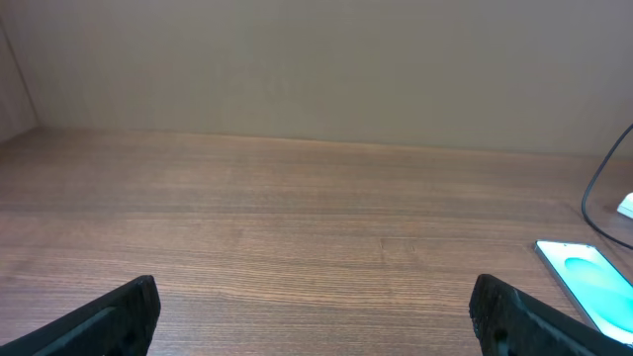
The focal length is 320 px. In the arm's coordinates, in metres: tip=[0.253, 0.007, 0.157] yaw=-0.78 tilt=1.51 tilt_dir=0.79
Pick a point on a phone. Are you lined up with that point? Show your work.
Phone: pixel (596, 287)
Spot straight below the gripper: below the picture
Error right in the picture ≈ 0.299 m
Error up in the picture ≈ 0.165 m
Picture right, in the arm's axes = (cos(yaw), sin(yaw)) = (cos(-0.78), sin(-0.78)) = (0.711, -0.703)
Picture up, in the arm's axes = (-sin(yaw), cos(yaw)) = (0.703, 0.711)
Move = error right · picture right + error up · picture up = 0.299 · (0.711, -0.703) + 0.165 · (0.703, 0.711) = (0.329, -0.093) m
Target = tip + move = (0.253, 0.007) + (0.329, -0.093) = (0.582, -0.086) m
Length of the move = √(0.329² + (-0.093)²) = 0.342 m
Lined up (within 0.02 m)? 0.342 ≥ 0.02, so no
